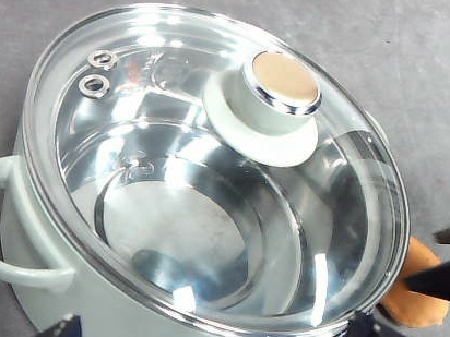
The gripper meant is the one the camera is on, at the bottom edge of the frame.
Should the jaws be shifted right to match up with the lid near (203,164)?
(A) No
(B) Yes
(A)
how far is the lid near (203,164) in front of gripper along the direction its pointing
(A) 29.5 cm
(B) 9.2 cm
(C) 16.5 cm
(A)
